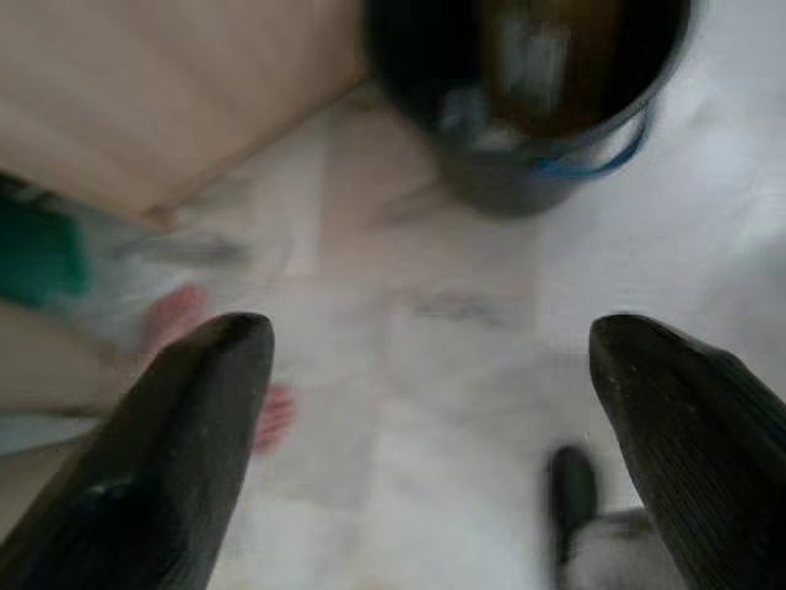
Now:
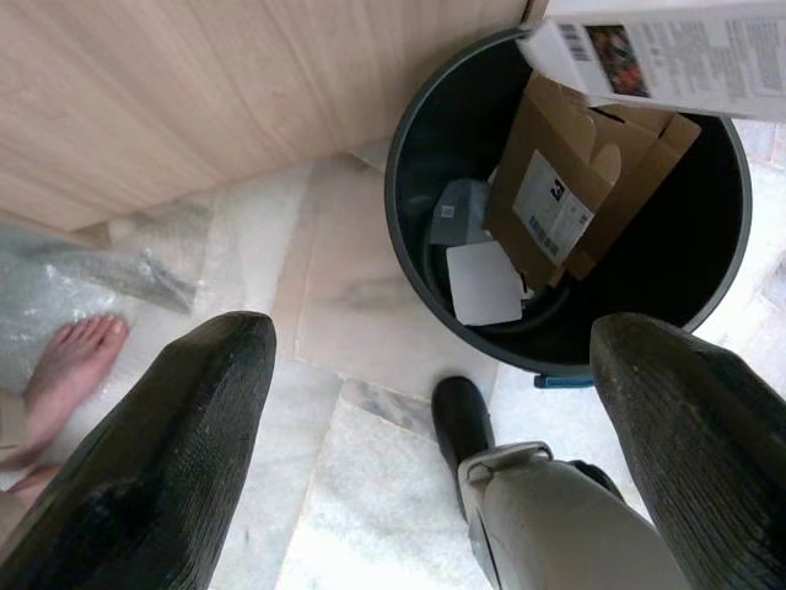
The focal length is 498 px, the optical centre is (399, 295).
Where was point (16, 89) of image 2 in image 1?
[74, 45]
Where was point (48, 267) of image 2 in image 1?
[133, 258]
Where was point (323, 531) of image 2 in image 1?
[405, 431]
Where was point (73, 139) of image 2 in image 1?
[124, 97]
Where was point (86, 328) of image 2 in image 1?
[172, 300]
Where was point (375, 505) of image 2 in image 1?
[448, 397]
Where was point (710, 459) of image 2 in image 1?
on the gripper
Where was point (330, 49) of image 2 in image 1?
out of view
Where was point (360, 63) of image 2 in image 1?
out of view
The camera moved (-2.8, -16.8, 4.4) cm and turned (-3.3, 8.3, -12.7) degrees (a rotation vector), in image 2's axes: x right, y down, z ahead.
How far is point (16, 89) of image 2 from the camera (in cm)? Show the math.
Same point in image 1: (74, 45)
Lens distortion: small
Corrected for the turn = (74, 45) rotated by (3.3, -8.3, 12.7) degrees = (24, -107)
Disparity in y = -107 − 89 = -196 px
Pixels from centre = -107 − 295 = -402 px
Depth = (focal length × move down − pixels from centre × move ahead) / disparity = (498 × (-16.8) − (-402) × 4.4) / (-196) = (-8366.4 − (-1768.8)) / (-196) = -6597.6 / (-196) = 33.7 cm
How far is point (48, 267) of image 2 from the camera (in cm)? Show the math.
Same point in image 1: (133, 258)
Lens distortion: small
Corrected for the turn = (133, 258) rotated by (3.3, -8.3, 12.7) degrees = (49, 152)
Disparity in y = 152 − 267 = -115 px
Pixels from centre = 152 − 295 = -143 px
Depth = (focal length × move down − pixels from centre × move ahead) / disparity = (498 × (-16.8) − (-143) × 4.4) / (-115) = (-8366.4 − (-629.2)) / (-115) = -7737.2 / (-115) = 67.3 cm
